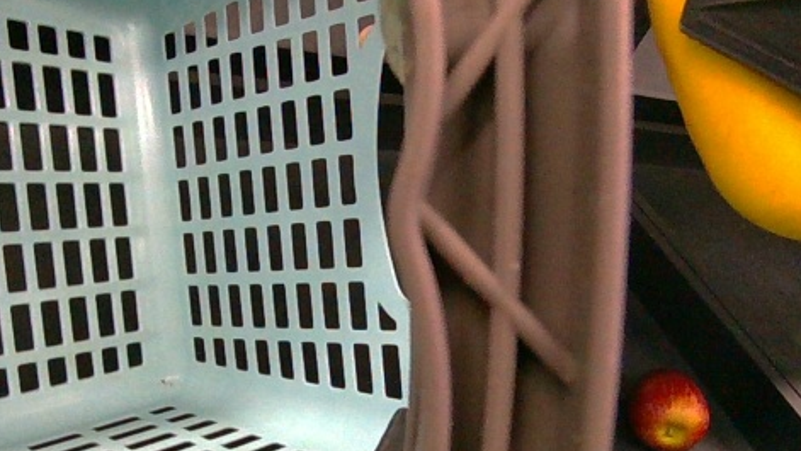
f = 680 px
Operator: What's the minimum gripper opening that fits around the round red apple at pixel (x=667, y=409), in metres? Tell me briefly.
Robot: Edge to edge, the round red apple at pixel (x=667, y=409) spans 0.081 m.
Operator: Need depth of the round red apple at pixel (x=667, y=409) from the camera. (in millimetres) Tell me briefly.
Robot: The round red apple at pixel (x=667, y=409) lies at roughly 689 mm from the camera.
